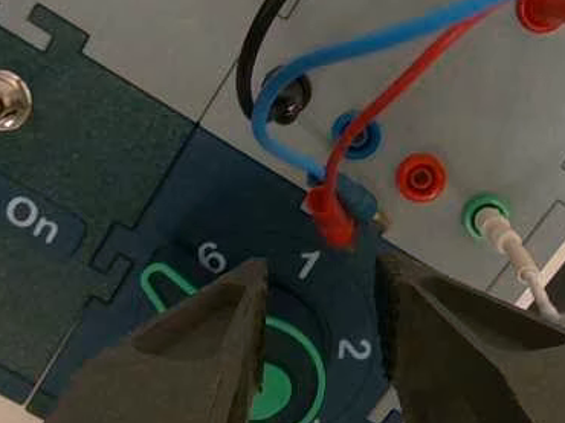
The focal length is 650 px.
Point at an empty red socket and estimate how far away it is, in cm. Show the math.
Position in the image: (423, 176)
Endpoints: (396, 177), (448, 177)
Apparent span = 448 − 396 = 52 px
Physical span ≈ 1.5 cm
Depth = focal length × physical span ÷ apparent span = 650 × 1.5 ÷ 52 = 18.8 cm
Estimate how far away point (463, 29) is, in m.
0.173
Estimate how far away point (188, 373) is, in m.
0.082
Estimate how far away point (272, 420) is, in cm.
18.4
